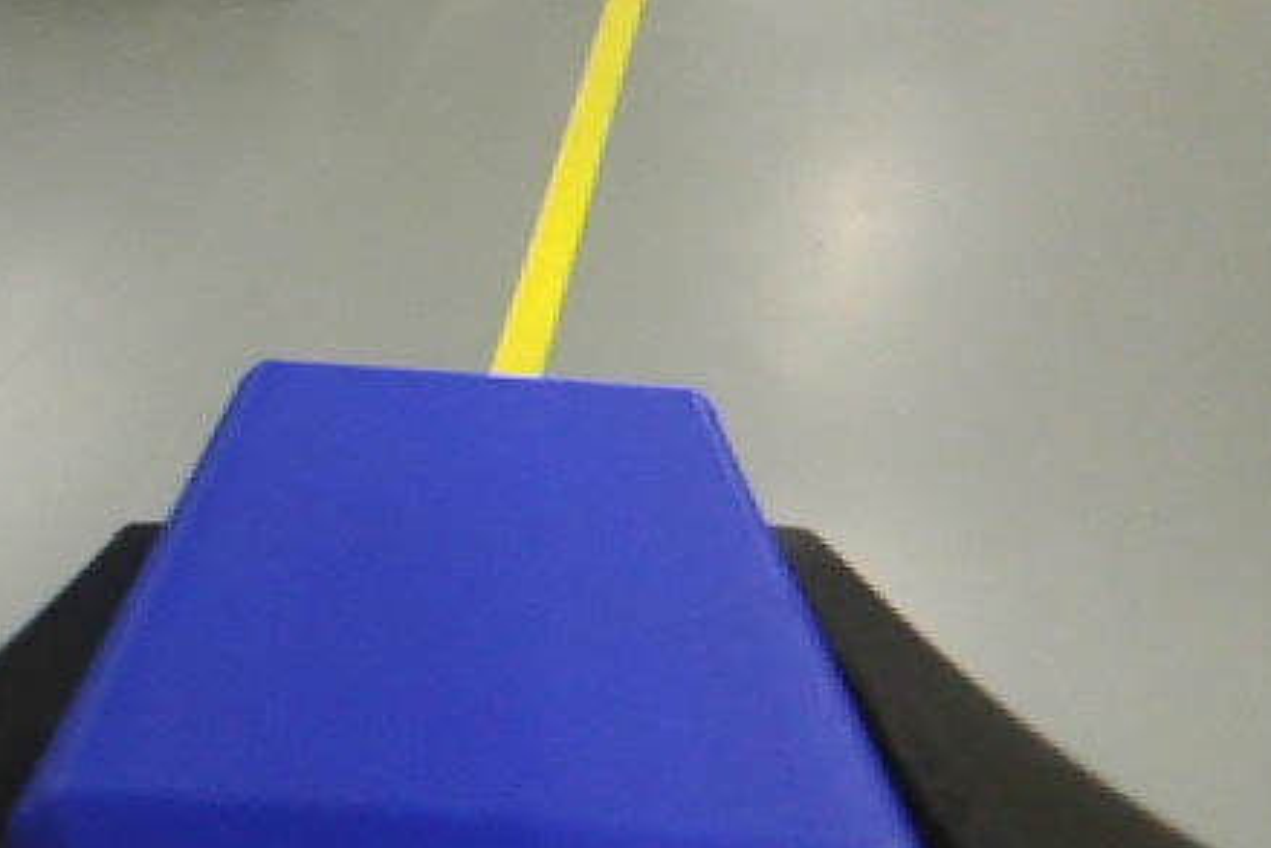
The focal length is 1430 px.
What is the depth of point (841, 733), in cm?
8.4
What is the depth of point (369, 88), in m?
2.007
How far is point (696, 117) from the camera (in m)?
2.036
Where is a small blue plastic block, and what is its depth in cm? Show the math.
Location: (464, 719)
Edge pixels: (85, 690), (843, 690)
Span in pixels = 843 - 85 = 758 px
Actual span ≈ 4.6 cm
Distance from the camera = focal length × actual span / span in pixels = 1430 × 4.6 / 758 = 8.7 cm
